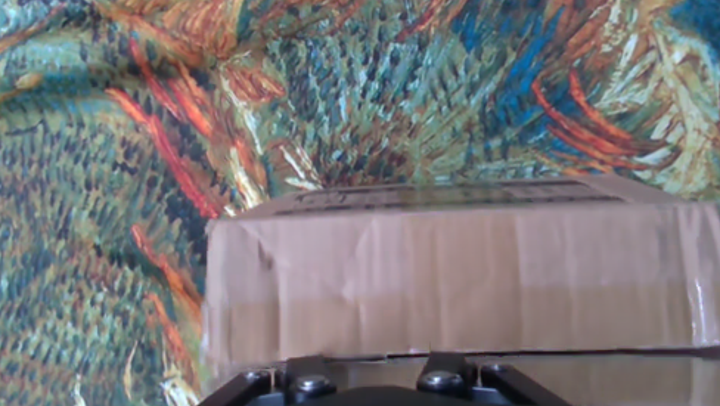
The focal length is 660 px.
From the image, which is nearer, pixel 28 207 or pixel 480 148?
pixel 480 148

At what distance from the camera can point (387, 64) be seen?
15.06 inches

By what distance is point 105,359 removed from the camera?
415 mm

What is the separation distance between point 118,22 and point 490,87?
0.725 feet

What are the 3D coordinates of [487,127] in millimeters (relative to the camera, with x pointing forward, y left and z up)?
(382, -76, 47)

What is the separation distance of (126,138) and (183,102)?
0.04 m

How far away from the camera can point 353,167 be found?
0.39 m

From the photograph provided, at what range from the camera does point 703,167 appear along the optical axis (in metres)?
0.37

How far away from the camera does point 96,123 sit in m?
0.40

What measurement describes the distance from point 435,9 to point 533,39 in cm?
6.1

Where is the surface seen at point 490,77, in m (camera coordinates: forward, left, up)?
(0.378, -0.078, 0.076)

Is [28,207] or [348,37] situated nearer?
[348,37]

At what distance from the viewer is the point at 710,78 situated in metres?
0.37

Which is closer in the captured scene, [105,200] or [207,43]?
[207,43]

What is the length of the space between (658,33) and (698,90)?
0.04 meters

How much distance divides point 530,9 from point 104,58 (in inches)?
9.89

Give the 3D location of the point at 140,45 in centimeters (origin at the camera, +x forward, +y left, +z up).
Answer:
(36.9, 12.6, 9.1)

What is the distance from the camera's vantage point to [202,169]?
0.40m

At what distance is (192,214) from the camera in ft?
1.31

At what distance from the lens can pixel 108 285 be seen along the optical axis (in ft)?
1.35

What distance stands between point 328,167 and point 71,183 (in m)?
0.16
